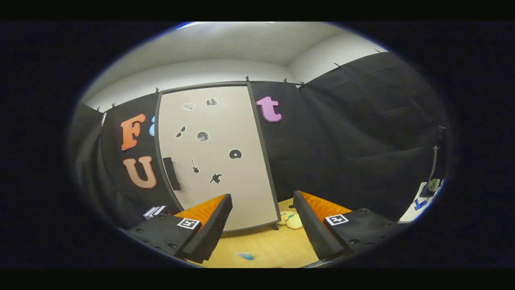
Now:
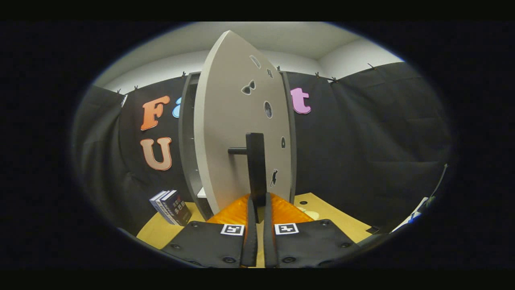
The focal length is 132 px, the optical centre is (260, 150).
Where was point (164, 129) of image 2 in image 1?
[143, 148]
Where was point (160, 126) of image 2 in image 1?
[139, 145]
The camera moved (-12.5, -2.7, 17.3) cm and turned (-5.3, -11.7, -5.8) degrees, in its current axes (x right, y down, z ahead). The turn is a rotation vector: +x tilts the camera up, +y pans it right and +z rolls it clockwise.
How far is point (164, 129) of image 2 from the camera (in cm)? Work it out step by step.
In image 1: (143, 148)
Lens distortion: too large to triangulate
Depth ≈ 70.9 cm
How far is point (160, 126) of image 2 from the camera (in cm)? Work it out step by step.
In image 1: (139, 145)
Lens distortion: too large to triangulate
Depth ≈ 70.0 cm
